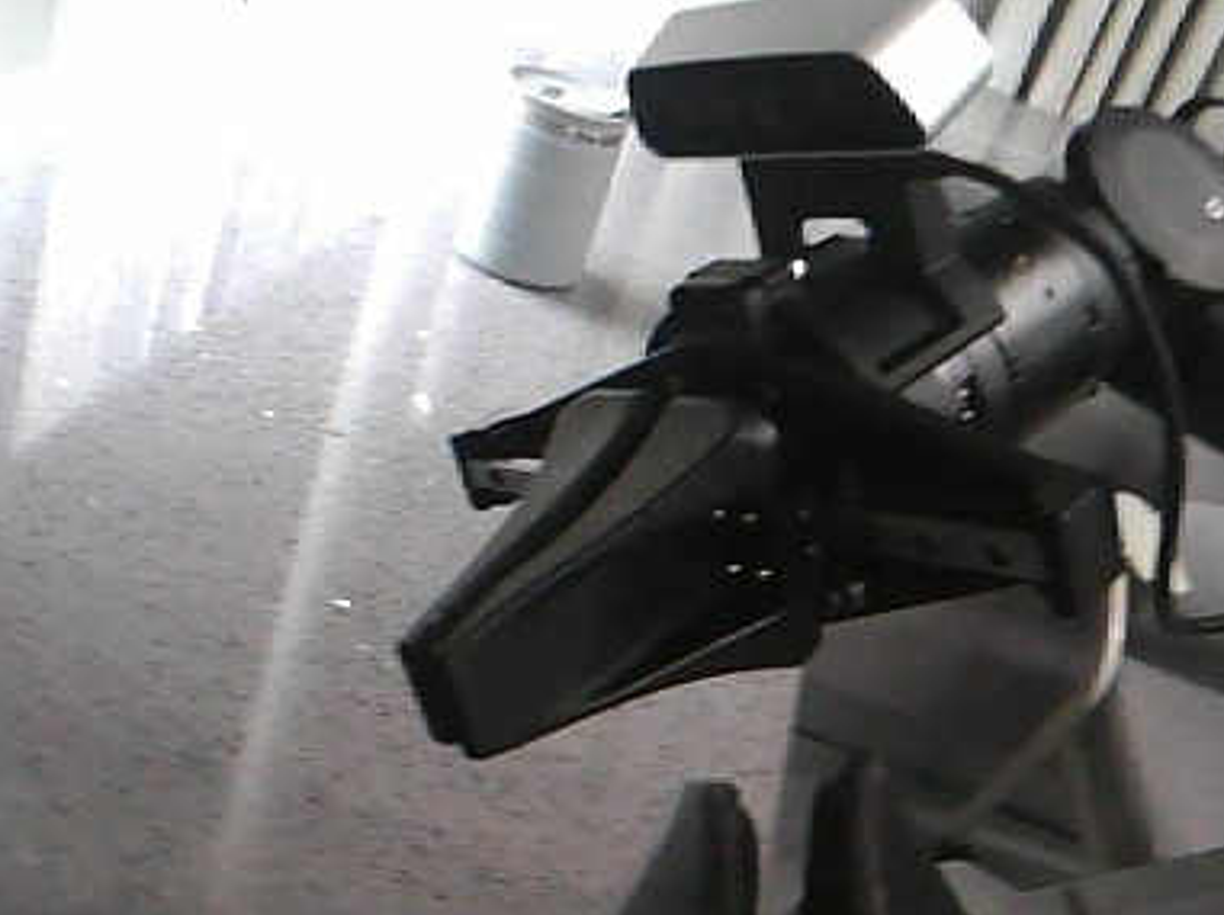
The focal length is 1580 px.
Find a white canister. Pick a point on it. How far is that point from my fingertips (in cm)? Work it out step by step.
Where the fingertips would meet: at (782, 896), depth ≈ 11.6 cm
White canister: at (541, 174), depth ≈ 102.2 cm
Ahead = object depth - fingertip depth = 102.2 - 11.6 = 90.6 cm
Right of the fingertips ≈ -15.9 cm
Down from the fingertips ≈ -20.8 cm
Distance = √(ahead² + right² + down²) = √(90.6² + (-15.9)² + (-20.8)²) = 94.3 cm
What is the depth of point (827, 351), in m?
0.357
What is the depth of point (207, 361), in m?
0.815
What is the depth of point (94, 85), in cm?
106.9
